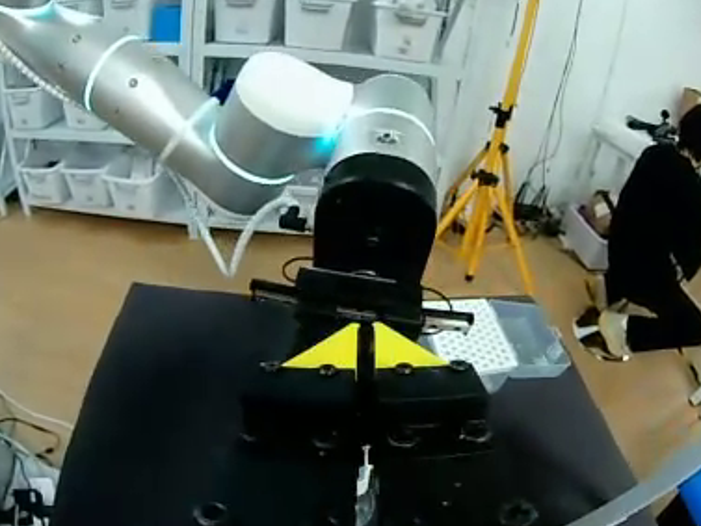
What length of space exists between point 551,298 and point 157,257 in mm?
1964

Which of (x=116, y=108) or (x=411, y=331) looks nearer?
(x=411, y=331)

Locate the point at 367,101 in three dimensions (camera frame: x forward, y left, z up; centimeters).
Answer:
(34.3, -1.5, 15.0)

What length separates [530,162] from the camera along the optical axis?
7.571 feet

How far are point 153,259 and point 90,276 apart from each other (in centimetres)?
33.1

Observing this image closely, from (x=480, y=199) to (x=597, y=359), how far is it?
953 mm

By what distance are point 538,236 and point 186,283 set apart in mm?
2043

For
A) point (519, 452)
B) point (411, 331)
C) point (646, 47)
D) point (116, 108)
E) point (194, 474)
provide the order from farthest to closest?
point (646, 47) → point (519, 452) → point (194, 474) → point (116, 108) → point (411, 331)

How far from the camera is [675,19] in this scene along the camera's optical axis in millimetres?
1665

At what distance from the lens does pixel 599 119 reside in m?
2.144

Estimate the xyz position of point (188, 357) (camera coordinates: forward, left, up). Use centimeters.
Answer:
(48.9, 21.6, -13.5)

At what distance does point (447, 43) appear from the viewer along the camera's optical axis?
1606mm

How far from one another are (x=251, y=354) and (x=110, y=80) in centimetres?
37.6

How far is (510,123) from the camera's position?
213.5cm

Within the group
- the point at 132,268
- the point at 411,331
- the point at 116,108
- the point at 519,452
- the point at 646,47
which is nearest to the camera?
the point at 411,331

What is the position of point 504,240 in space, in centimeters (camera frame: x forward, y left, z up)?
(219.2, -90.7, 11.0)

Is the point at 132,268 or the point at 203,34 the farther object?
the point at 132,268

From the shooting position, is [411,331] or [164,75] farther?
[164,75]

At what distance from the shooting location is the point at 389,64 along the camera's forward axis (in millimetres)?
1422

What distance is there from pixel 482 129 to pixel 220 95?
4.895 feet

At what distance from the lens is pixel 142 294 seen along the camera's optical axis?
561mm

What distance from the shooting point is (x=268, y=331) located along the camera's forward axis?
54.7 centimetres

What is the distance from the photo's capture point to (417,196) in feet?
0.635
